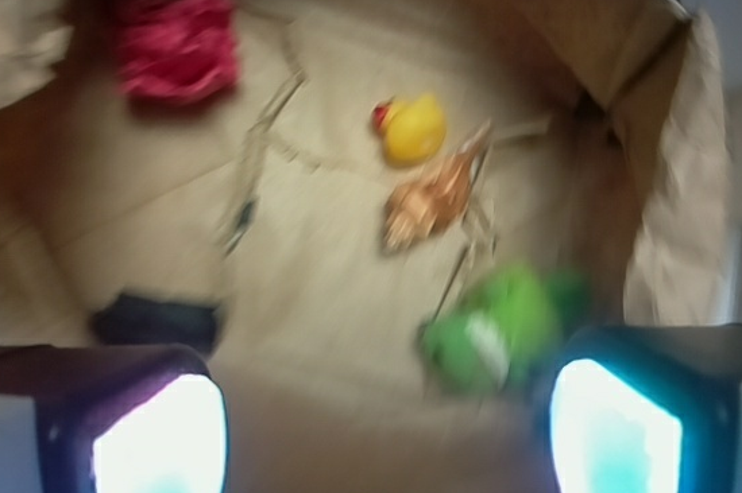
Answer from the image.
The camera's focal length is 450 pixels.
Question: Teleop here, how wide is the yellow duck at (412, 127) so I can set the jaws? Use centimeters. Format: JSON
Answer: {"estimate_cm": 3.3}

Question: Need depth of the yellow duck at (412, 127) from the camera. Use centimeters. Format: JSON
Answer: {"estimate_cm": 22.0}

